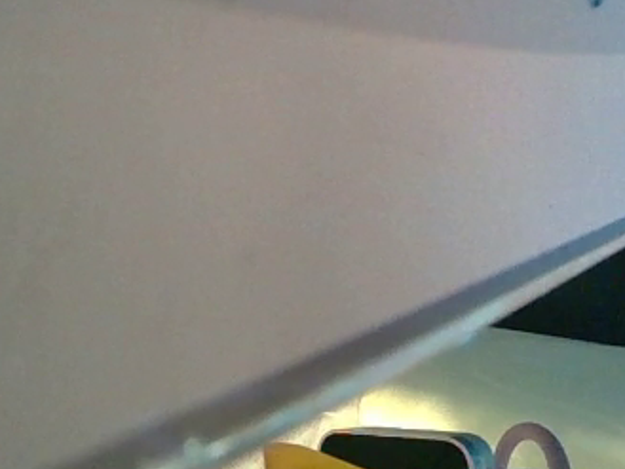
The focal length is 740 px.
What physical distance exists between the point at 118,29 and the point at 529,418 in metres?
0.39

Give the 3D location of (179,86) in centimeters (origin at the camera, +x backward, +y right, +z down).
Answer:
(-6.8, -1.2, -1.4)

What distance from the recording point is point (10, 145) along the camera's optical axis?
0.182 feet

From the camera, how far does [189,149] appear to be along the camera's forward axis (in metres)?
0.07

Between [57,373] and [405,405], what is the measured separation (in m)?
0.39

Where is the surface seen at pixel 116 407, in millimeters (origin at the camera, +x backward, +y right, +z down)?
(-64, -17, 15)

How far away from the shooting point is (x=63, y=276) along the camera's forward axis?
60 mm

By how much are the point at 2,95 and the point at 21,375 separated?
2.2 centimetres

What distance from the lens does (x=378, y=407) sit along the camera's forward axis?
1.443 feet

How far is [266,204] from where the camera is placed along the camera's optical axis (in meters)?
0.08

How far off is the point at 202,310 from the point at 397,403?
381mm

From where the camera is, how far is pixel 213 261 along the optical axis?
7.2 cm

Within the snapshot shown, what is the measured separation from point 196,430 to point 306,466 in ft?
0.05

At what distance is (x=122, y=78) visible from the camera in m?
0.06

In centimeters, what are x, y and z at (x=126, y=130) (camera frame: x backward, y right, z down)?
(-6.4, -1.6, -0.9)

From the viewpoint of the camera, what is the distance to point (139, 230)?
6.6 centimetres

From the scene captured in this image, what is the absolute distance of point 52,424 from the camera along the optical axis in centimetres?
5.9

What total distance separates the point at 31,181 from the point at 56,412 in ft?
0.06
